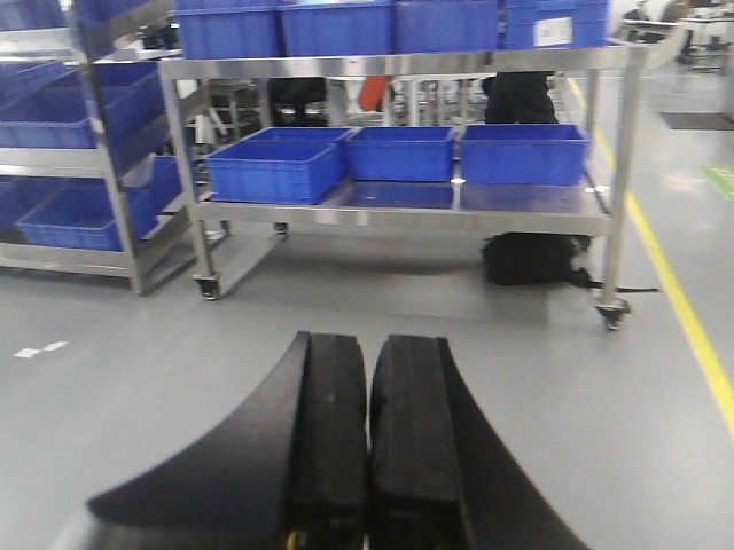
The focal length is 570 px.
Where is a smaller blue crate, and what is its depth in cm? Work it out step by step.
Pixel: (281, 172)
Opposite edges: (208, 169), (340, 174)
Size in the image = √((340 − 208)² + (174 − 169)²) = 132 px
True size ≈ 48.0 cm
Distance = focal length × true size ÷ size in the image = 570 × 48.0 ÷ 132 = 207.3 cm
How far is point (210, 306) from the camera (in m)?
2.09
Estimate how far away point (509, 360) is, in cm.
169.3
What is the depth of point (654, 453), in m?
1.34
